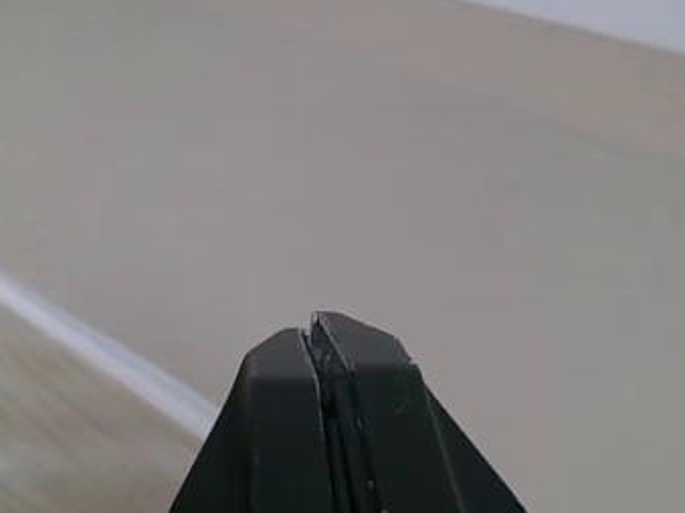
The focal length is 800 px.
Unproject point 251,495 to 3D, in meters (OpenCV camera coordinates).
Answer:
(-0.007, 0.019, 0.062)

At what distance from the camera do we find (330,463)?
0.222ft

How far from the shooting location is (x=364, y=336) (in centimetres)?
8.6

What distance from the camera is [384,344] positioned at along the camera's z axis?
0.08 metres

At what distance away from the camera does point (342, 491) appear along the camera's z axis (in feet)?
0.21

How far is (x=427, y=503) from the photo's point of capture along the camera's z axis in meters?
0.06

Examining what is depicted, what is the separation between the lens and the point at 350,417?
7.2 centimetres

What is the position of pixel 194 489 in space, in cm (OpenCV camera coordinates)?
(-1.2, 1.9, 6.4)

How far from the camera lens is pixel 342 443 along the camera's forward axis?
7.0 cm

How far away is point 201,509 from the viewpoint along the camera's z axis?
6.3 cm

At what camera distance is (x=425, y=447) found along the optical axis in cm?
6.8
